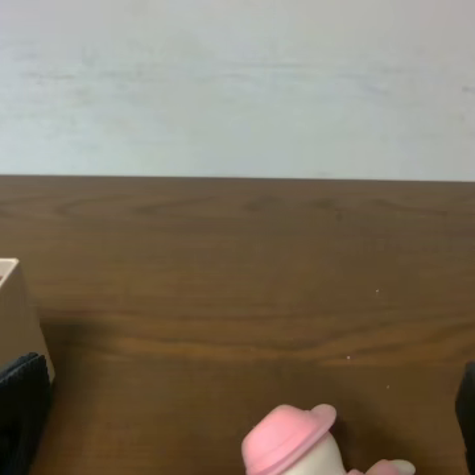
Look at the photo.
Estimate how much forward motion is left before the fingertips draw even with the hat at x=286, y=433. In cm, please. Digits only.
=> 8.3
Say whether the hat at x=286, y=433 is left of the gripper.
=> no
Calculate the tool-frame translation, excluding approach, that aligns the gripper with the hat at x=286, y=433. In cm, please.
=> right by 2.0, then down by 11.0
